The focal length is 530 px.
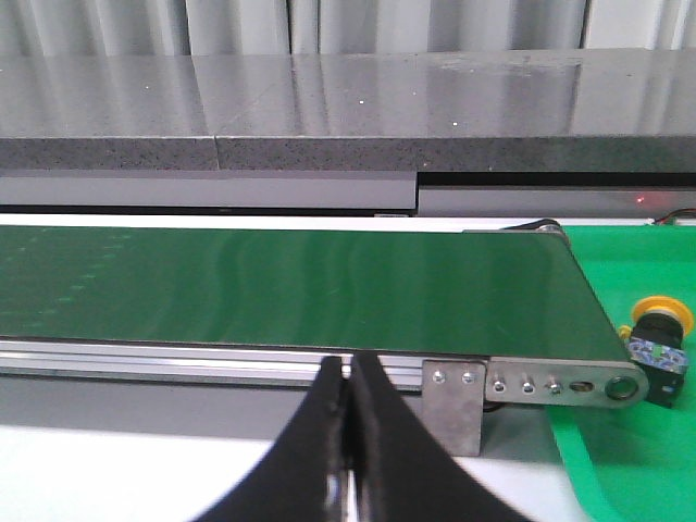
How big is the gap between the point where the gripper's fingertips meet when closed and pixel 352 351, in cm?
18.4

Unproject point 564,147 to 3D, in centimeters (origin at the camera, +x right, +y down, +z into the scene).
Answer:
(22.6, -10.3, 55.2)

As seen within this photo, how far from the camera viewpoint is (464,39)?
3.600 ft

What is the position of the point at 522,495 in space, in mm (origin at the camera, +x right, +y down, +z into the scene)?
(98, 135, 296)

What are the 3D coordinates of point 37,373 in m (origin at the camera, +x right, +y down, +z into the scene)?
(-0.188, 0.077, 0.331)

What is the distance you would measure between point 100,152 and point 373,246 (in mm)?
372

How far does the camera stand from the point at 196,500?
0.300 meters

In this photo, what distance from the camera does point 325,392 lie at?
3.67 inches

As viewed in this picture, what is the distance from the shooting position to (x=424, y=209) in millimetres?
619

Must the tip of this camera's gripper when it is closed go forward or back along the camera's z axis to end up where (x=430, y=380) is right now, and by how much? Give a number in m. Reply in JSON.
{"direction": "forward", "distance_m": 0.180}

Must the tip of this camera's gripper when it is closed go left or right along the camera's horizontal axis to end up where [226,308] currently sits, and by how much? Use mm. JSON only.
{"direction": "left", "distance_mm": 77}

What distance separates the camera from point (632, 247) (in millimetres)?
497

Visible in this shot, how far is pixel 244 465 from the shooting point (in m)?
0.320

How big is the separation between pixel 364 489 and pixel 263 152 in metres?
0.535

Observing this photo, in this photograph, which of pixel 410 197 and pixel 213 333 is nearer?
pixel 213 333

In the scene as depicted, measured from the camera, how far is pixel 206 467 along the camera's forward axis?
0.320 meters

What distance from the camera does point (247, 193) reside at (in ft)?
2.055

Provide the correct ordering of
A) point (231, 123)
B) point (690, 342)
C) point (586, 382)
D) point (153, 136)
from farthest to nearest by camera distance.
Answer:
point (231, 123) > point (153, 136) > point (690, 342) > point (586, 382)

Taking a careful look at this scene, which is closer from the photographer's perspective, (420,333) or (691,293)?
(420,333)

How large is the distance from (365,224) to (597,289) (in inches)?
9.76

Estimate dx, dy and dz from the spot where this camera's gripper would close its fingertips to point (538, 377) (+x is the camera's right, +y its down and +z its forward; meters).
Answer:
(0.100, 0.037, 0.168)

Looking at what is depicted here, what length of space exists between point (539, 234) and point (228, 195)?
362mm

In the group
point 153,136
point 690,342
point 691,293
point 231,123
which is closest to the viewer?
point 690,342

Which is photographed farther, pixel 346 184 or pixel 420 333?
pixel 346 184

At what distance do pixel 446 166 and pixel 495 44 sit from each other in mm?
650

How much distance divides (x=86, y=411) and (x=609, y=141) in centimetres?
52.4

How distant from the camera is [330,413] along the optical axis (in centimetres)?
8.6
